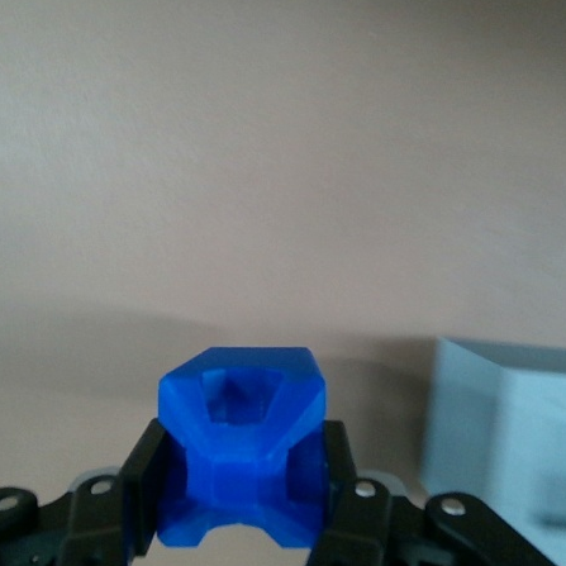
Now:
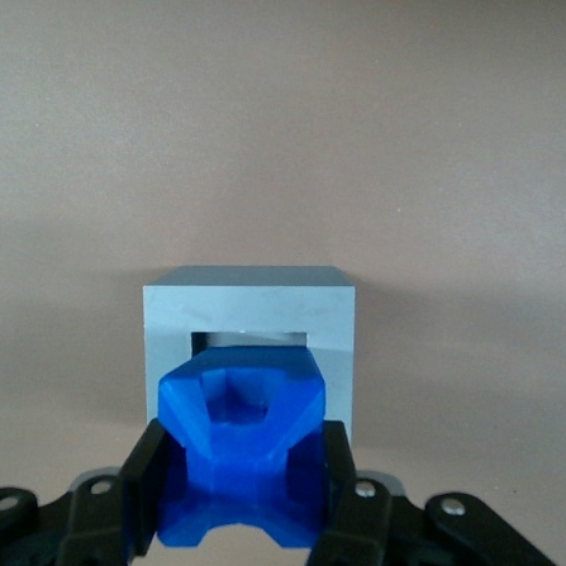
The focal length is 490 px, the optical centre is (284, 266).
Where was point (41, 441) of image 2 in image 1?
hidden
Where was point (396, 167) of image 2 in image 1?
out of view
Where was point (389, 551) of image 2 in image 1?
on the gripper
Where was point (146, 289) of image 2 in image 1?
[512, 373]
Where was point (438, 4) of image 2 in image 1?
out of view
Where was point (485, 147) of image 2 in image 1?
out of view
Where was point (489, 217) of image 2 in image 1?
out of view
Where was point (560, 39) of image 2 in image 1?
out of view
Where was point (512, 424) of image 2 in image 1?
out of view
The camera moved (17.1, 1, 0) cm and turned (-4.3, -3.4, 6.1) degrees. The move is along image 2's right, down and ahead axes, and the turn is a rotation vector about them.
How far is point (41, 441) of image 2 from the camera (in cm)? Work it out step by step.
Match in image 1: hidden, so can't triangulate
Estimated depth ~ 29.2 cm
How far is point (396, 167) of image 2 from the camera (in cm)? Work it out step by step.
Match in image 1: out of view, so can't triangulate
Estimated depth ~ 27.8 cm
